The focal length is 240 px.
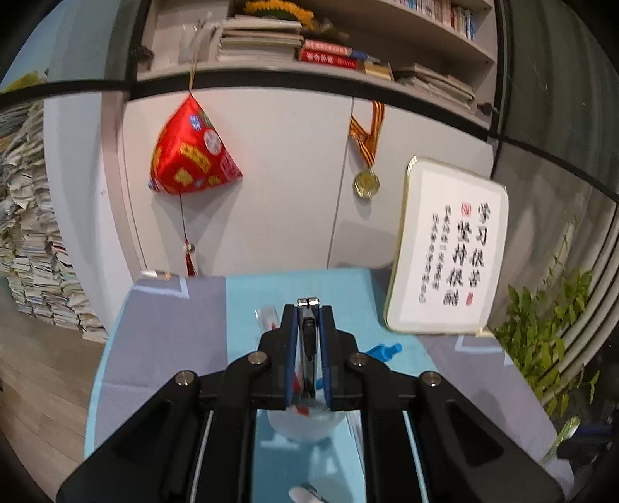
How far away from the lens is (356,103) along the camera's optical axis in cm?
44.4

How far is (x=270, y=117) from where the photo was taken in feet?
1.406

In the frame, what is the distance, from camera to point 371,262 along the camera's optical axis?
0.701 meters

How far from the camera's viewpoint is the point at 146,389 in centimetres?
18.2

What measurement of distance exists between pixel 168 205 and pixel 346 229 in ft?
1.479

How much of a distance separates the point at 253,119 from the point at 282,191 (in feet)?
0.584

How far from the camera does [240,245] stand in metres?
0.581

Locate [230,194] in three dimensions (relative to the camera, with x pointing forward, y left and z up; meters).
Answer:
(0.503, 0.181, 0.130)

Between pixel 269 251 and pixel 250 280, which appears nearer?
pixel 250 280

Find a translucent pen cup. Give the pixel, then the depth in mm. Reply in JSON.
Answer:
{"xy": [305, 425], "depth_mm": 143}

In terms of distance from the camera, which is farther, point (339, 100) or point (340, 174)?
point (340, 174)

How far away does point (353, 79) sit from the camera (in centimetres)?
42.4

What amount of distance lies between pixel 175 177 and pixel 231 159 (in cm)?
14.2

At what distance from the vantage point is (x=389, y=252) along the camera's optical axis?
0.693 metres

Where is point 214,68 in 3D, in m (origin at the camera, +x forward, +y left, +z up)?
(0.353, 0.202, 0.384)

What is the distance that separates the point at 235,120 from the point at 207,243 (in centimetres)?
30.2

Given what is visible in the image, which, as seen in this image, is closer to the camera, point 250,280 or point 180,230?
point 250,280

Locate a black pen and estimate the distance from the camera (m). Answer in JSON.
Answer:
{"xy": [308, 341], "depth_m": 0.112}

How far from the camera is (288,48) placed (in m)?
0.393
